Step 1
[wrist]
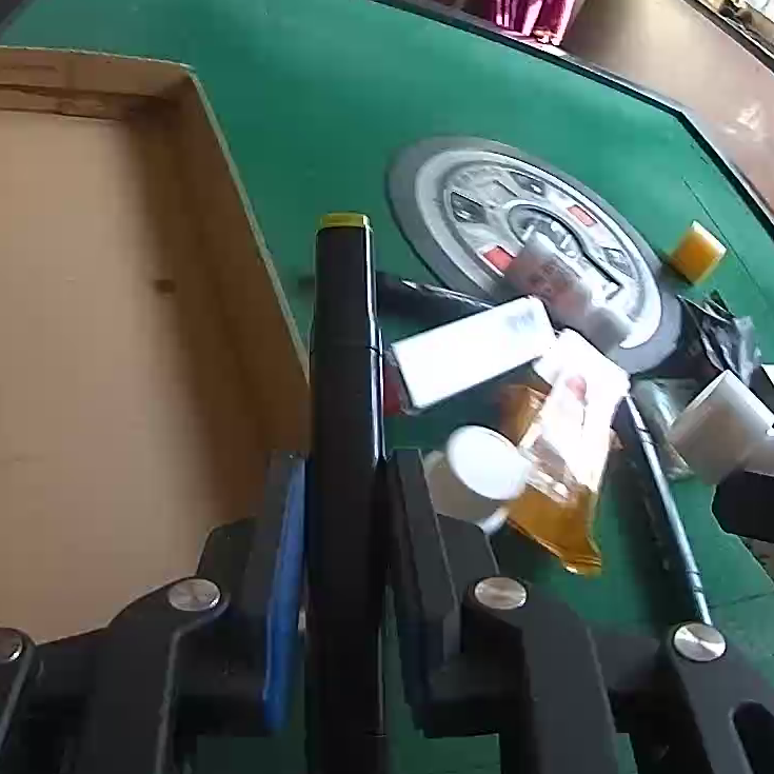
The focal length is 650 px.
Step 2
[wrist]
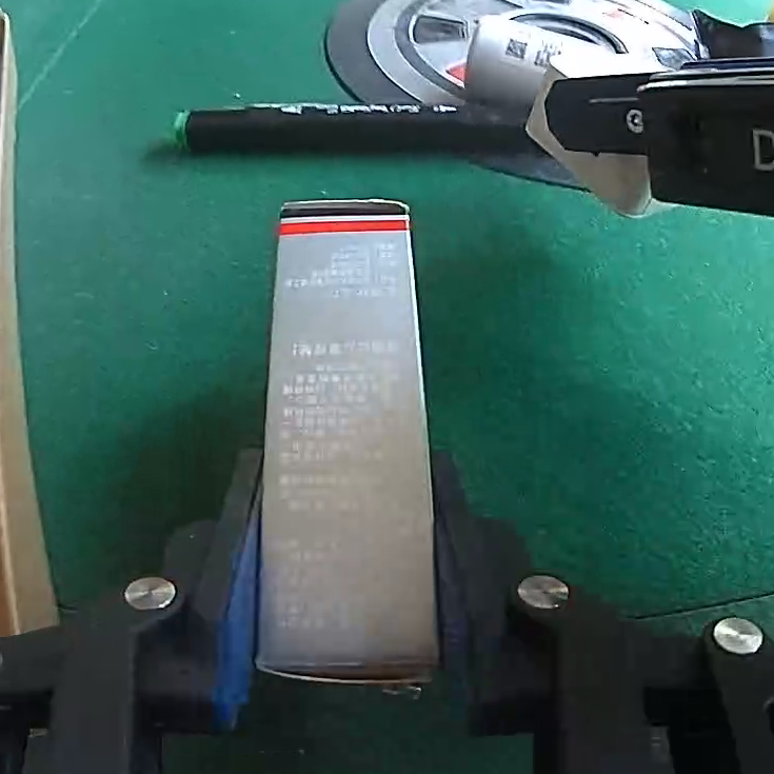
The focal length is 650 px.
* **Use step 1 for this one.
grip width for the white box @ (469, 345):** 29mm
